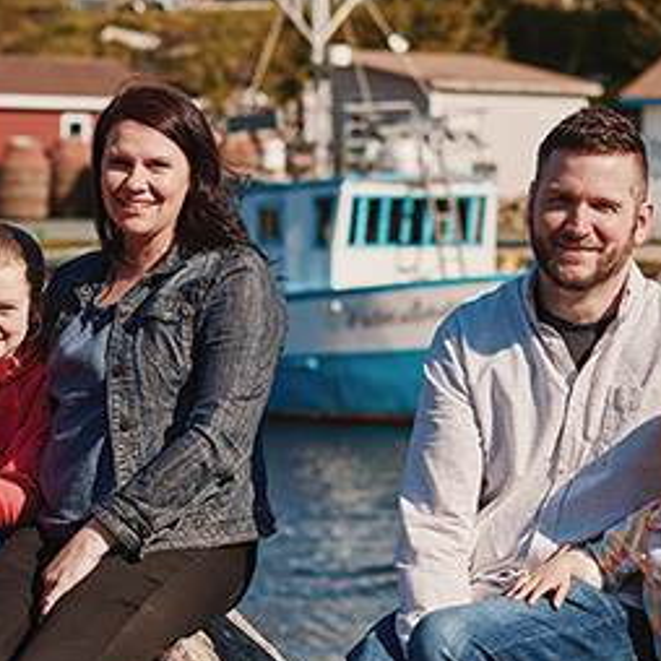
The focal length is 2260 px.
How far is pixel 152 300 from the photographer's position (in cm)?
510

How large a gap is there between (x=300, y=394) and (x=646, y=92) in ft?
31.3

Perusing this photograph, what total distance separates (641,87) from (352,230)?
907 cm

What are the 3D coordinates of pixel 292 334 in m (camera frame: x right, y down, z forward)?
(-0.46, 0.05, 27.42)

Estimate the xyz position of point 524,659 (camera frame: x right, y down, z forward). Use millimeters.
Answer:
(399, 677, 4645)

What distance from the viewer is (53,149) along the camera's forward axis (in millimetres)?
47507

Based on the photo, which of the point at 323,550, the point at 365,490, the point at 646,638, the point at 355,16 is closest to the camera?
the point at 646,638

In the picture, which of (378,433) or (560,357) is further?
(378,433)

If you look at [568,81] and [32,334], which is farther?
[568,81]

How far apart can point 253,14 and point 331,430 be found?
2898 cm

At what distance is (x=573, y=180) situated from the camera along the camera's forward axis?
4891 mm

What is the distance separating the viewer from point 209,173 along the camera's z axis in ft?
17.0

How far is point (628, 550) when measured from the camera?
486 cm

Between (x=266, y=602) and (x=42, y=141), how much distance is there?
3145 cm

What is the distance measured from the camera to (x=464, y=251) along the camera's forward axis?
2846 cm

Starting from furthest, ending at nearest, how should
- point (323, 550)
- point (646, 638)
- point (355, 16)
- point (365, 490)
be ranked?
point (355, 16) > point (365, 490) > point (323, 550) > point (646, 638)

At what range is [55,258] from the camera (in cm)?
3319

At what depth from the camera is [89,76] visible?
1963 inches

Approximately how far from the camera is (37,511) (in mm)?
5170

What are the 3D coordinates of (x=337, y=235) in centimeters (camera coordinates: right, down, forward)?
(8, -117, 2812)

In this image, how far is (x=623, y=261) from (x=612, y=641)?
2.73 feet

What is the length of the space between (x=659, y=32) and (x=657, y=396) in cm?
4037

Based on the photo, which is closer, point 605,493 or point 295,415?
point 605,493
